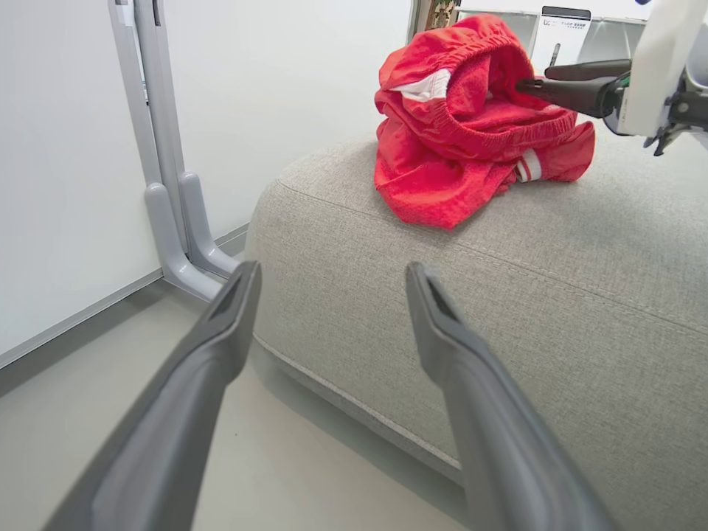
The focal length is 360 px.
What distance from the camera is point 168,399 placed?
0.060 m

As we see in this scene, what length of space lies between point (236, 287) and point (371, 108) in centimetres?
118.6

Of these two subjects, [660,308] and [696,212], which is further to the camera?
[696,212]

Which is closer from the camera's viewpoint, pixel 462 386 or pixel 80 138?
pixel 462 386

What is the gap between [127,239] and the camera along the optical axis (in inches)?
21.85

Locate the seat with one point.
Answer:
[588, 279]

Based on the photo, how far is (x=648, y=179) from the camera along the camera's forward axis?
0.383 m

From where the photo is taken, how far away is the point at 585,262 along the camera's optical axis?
0.283 m

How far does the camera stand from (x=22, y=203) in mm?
404

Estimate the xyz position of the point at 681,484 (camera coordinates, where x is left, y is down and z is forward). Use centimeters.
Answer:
(-23.0, 15.4, 26.1)

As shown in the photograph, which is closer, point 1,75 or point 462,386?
point 462,386

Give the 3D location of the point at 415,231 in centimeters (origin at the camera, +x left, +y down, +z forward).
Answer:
(-5.4, -3.0, 32.1)

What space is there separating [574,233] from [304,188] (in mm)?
247

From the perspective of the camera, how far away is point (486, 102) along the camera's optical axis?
0.314m

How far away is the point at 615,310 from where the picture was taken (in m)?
0.265

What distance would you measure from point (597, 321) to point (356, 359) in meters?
0.208

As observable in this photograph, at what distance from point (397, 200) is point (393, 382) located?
0.581 ft

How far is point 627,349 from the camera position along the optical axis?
25.9cm
